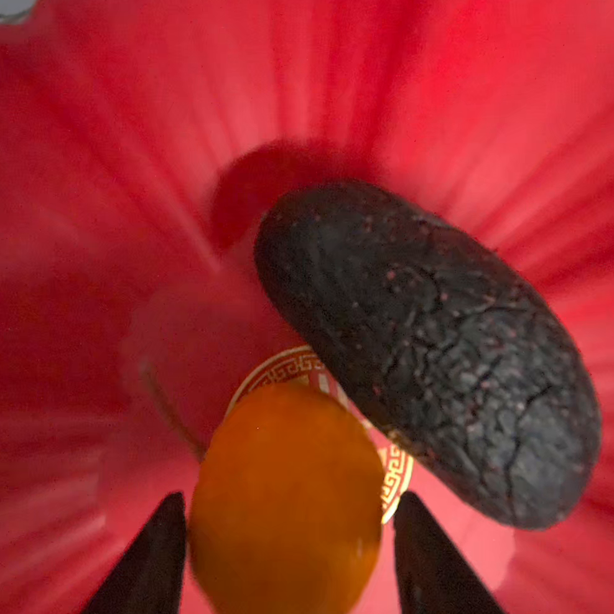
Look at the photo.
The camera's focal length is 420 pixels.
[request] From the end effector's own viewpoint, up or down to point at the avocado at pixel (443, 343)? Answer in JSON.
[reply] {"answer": "up"}
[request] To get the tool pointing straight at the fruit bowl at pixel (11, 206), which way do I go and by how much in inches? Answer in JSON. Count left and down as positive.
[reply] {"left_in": 2.5, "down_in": -2.3}
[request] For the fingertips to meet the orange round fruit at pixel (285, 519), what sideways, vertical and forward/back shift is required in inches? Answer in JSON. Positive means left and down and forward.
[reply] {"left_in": 0.0, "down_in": -0.4, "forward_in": -0.3}
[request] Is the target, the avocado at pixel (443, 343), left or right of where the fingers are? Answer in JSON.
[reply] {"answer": "right"}
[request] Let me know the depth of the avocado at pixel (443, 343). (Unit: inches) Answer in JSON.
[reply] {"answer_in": 3.3}
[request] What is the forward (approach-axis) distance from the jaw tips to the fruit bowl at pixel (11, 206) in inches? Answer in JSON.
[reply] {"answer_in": 1.3}
